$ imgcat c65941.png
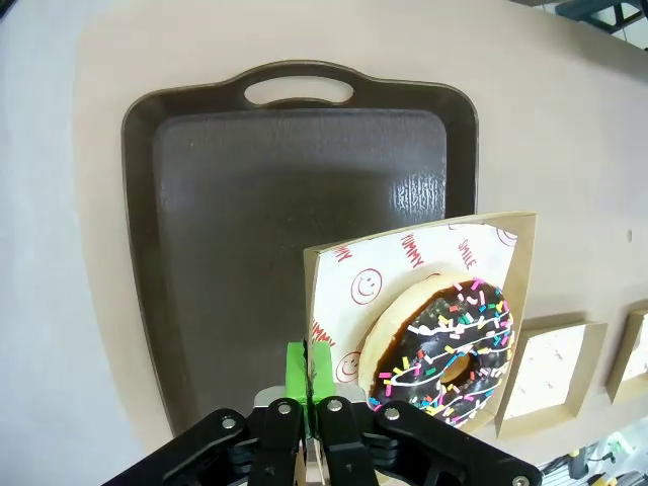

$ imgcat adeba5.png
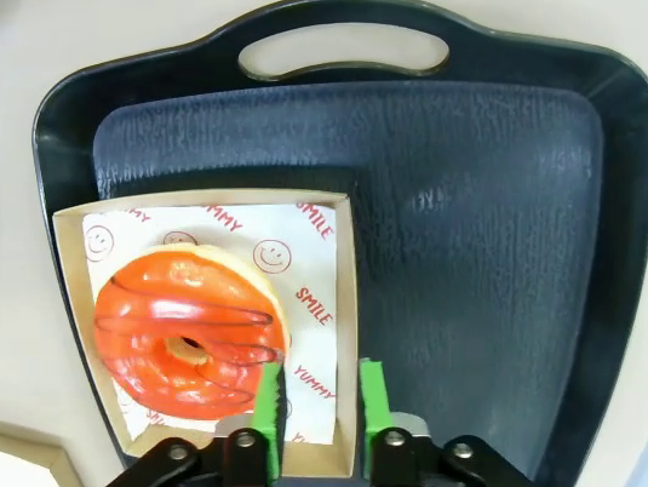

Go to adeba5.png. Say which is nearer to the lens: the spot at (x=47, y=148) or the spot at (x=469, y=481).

The spot at (x=469, y=481).

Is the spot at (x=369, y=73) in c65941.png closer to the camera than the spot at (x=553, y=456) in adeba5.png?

No.

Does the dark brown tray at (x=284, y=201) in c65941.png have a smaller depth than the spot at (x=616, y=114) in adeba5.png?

No.

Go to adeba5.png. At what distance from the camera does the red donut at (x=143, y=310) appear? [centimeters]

17.0 cm.

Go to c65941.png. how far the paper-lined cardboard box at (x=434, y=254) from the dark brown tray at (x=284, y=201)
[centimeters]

17.1 cm.

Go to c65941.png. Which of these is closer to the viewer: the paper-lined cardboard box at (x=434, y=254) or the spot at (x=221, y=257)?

The paper-lined cardboard box at (x=434, y=254).

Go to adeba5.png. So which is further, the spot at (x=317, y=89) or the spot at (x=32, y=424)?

The spot at (x=32, y=424).

